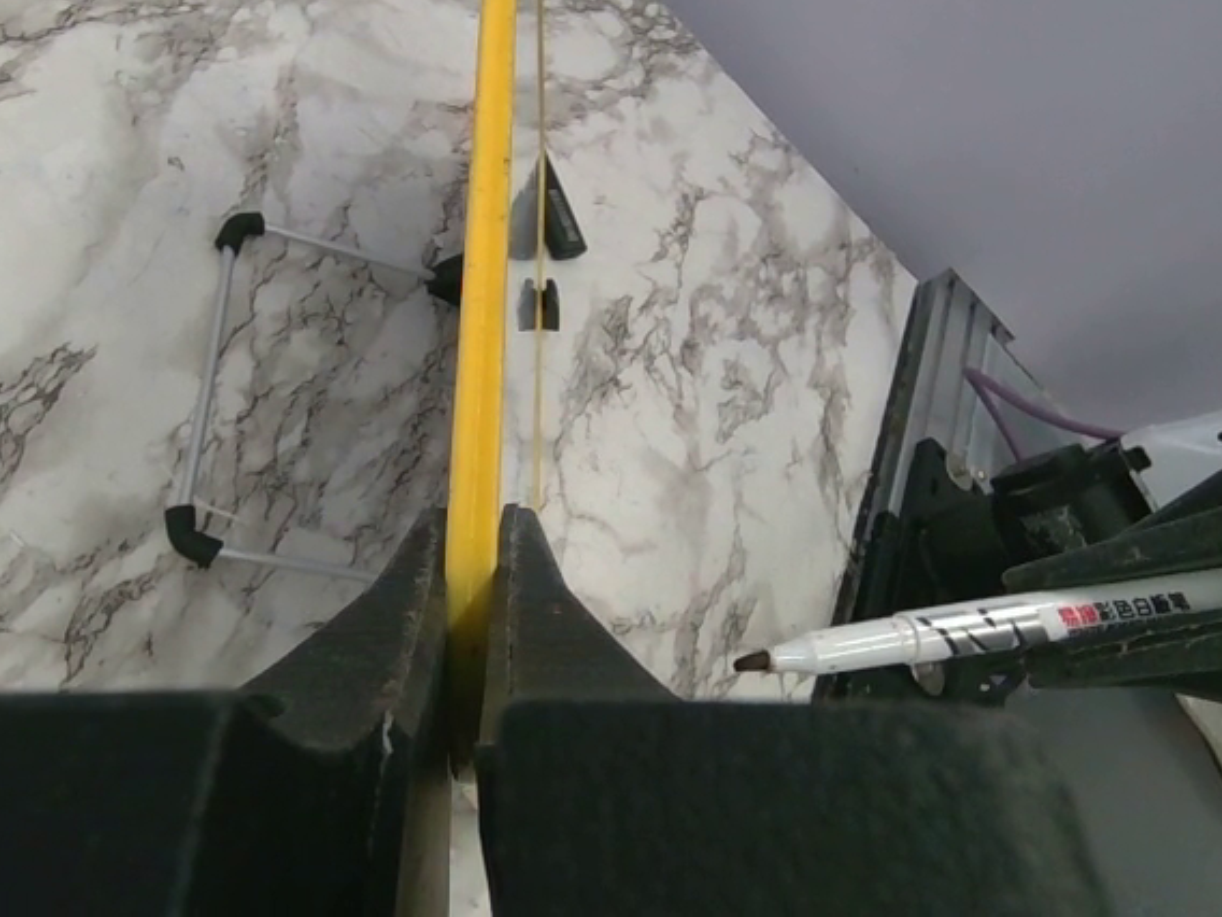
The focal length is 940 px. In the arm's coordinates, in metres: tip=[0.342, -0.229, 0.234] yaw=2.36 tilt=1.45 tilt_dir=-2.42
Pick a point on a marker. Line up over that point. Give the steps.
Marker: at (1020, 621)
Spot straight below the gripper: (144, 766)
Error right in the picture ≈ 0.109 m
Error up in the picture ≈ -0.002 m
Picture right, in the arm's axes = (cos(yaw), sin(yaw)) = (cos(2.36), sin(2.36)) = (-0.710, 0.704)
Picture up, in the arm's axes = (-sin(yaw), cos(yaw)) = (-0.704, -0.710)
Move = error right · picture right + error up · picture up = 0.109 · (-0.710, 0.704) + (-0.002) · (-0.704, -0.710) = (-0.076, 0.078) m
Goal = tip + move = (0.342, -0.229) + (-0.076, 0.078) = (0.266, -0.151) m
Distance to move = √((-0.076)² + 0.078²) = 0.109 m
Already lined up (within 0.02 m)? 0.109 ≥ 0.02, so no
